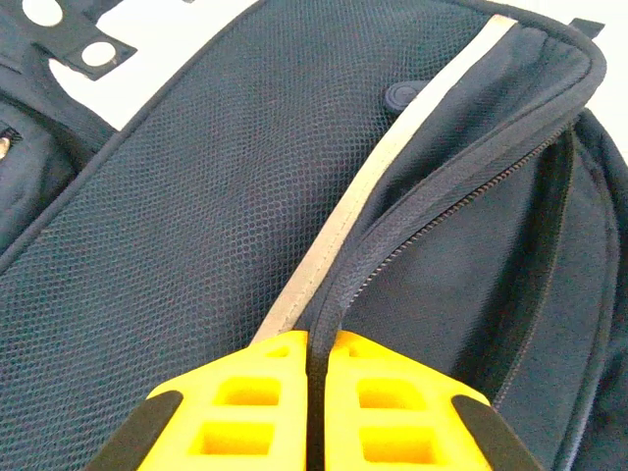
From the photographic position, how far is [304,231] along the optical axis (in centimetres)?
11.2

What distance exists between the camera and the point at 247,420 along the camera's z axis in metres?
0.058

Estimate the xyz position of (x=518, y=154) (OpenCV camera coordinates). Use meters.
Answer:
(0.049, -0.019, 0.091)

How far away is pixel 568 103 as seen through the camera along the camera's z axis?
95 mm

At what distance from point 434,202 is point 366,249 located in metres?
0.019

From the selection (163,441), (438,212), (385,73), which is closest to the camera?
(163,441)

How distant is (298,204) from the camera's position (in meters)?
0.114

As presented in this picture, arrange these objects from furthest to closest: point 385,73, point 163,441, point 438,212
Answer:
point 385,73, point 438,212, point 163,441

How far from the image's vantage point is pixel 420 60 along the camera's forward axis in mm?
132

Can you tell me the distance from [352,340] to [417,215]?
3.1 cm

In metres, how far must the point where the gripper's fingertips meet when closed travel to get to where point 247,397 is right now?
0.027

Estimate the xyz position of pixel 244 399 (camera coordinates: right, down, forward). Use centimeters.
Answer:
(-1.3, 3.1, 7.2)

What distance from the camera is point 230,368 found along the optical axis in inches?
2.84

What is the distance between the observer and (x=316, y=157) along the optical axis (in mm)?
119

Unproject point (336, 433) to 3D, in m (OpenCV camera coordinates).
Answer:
(0.003, 0.028, 0.054)

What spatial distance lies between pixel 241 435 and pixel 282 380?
0.040 feet

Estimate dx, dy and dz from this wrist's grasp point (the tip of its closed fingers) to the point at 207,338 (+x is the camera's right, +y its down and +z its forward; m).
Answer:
(-0.030, -0.001, 0.011)

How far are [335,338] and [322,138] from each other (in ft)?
0.217

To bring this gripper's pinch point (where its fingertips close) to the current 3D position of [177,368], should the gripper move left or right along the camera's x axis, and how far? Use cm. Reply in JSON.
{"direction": "left", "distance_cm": 3.8}

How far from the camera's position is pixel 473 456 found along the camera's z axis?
0.050m

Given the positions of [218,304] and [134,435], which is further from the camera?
[218,304]

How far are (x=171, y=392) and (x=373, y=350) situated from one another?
39 millimetres

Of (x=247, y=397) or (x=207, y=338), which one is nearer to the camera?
(x=247, y=397)

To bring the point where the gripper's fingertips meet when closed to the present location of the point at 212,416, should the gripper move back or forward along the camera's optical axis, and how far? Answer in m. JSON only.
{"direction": "back", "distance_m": 0.037}

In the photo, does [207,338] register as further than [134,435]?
Yes

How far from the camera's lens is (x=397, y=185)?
107 mm

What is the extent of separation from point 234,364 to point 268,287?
1.43 inches
